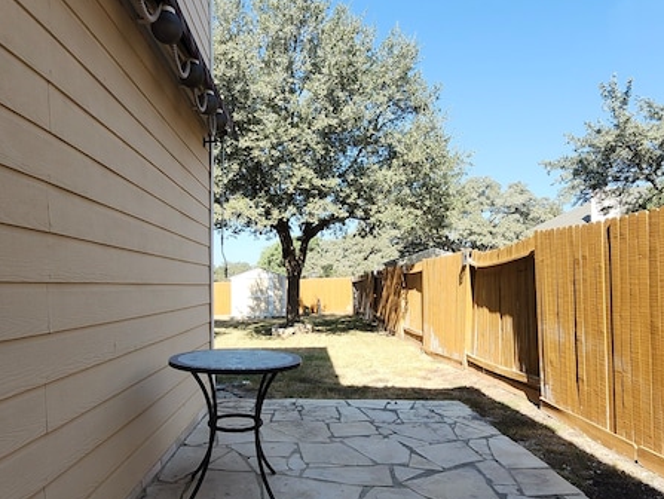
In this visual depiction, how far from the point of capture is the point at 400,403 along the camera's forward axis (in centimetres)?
434

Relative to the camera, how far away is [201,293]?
400cm

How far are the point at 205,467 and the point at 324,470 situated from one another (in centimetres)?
77

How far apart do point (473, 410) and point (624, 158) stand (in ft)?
46.5

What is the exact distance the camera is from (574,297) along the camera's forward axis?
3.56 m

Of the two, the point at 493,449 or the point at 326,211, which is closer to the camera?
the point at 493,449

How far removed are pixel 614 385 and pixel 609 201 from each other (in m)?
15.0

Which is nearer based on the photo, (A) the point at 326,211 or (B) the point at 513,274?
(B) the point at 513,274

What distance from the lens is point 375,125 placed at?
10.9 metres

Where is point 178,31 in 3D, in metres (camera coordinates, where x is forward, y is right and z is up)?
(2.49, -0.84, 1.19)

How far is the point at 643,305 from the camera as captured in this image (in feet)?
9.15

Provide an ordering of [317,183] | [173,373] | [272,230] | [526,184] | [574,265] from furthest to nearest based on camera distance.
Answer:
[526,184] > [272,230] > [317,183] > [574,265] > [173,373]

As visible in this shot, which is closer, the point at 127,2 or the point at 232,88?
the point at 127,2

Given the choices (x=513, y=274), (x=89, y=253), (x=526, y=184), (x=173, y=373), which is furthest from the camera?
(x=526, y=184)

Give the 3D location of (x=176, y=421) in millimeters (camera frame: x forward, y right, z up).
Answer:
(3036, -1119, -1233)

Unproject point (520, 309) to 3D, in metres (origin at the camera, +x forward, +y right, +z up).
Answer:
(4.69, 2.00, -0.65)

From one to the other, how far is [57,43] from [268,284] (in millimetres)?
16863

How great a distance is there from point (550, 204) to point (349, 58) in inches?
905

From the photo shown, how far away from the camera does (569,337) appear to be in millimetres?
3612

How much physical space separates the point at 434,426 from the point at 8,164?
3.37m

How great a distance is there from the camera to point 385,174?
10051 millimetres

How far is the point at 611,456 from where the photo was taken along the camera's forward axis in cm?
293

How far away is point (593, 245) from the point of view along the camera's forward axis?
3.34m
